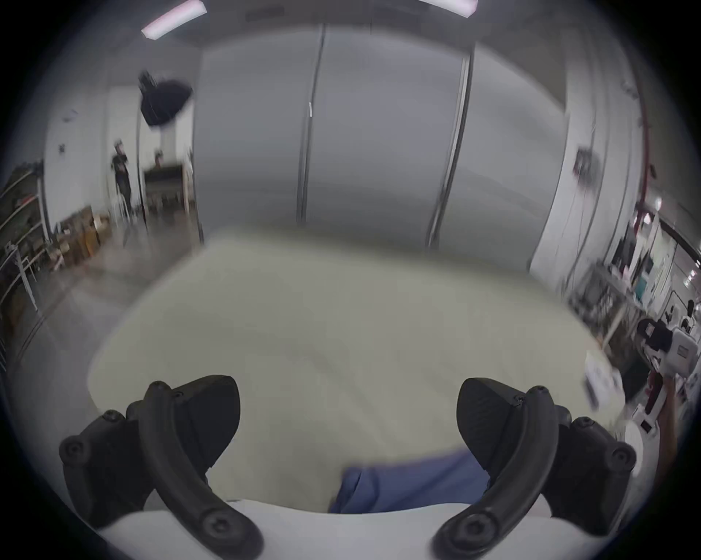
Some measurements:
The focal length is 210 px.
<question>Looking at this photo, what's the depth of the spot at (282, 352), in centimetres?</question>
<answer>45.7 cm</answer>
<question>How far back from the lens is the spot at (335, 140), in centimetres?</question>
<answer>117.9 cm</answer>
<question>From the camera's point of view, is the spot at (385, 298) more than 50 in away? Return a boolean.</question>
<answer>false</answer>
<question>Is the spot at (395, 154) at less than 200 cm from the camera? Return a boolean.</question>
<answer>true</answer>
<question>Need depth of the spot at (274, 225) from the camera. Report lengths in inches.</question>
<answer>58.5 in</answer>
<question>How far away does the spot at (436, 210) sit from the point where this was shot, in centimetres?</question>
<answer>138.5 cm</answer>
